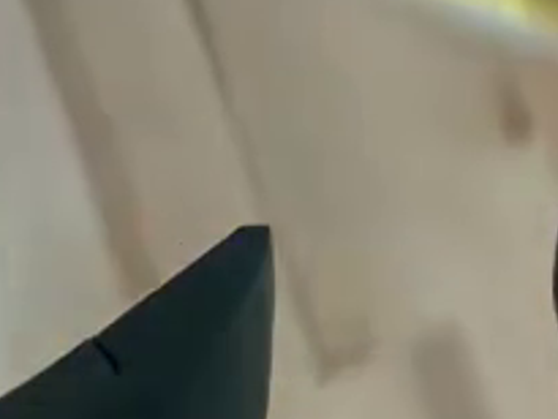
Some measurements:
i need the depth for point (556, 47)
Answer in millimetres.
271 mm

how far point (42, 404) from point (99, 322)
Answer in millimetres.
200 mm

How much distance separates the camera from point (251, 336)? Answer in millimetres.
84 mm

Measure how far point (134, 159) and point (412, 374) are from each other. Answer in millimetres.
105 mm

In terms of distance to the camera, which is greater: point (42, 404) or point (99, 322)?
point (99, 322)

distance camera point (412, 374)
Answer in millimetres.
270 mm

